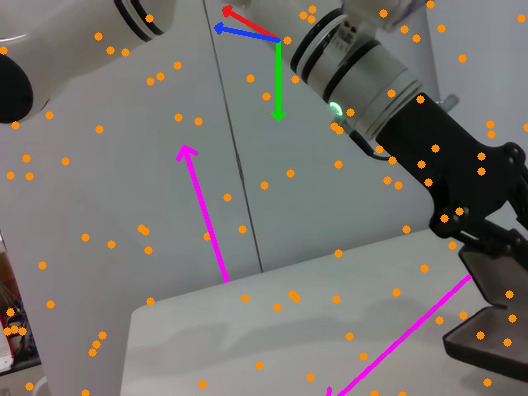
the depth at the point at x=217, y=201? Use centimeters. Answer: Somewhere near 84.4 centimeters.
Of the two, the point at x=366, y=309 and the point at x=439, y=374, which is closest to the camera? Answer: The closer one is the point at x=439, y=374.
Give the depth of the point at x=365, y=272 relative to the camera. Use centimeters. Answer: Maybe 75.9 centimeters.
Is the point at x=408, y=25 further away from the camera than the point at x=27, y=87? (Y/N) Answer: Y
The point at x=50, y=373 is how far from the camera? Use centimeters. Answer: 83.8 centimeters from the camera.
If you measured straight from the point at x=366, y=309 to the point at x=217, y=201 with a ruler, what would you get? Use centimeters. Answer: Somewhere around 33.4 centimeters.
